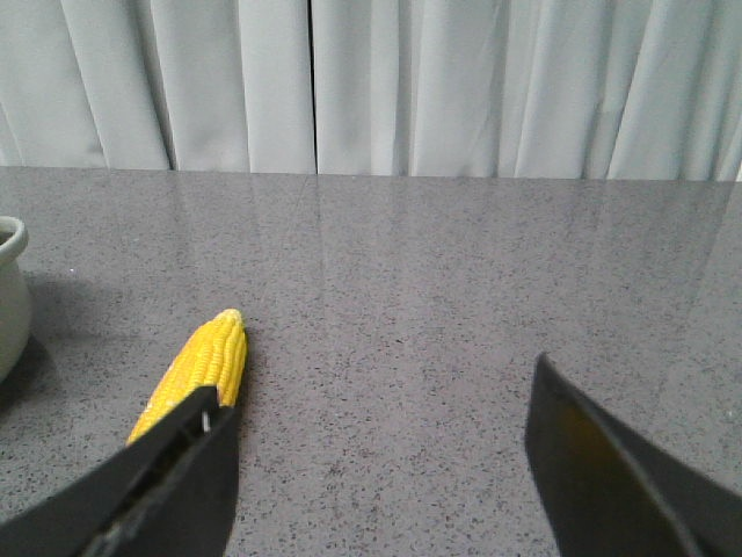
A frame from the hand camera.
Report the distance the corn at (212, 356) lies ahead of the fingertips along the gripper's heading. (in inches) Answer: 9.2
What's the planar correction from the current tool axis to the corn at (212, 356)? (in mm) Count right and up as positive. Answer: (-107, -118)
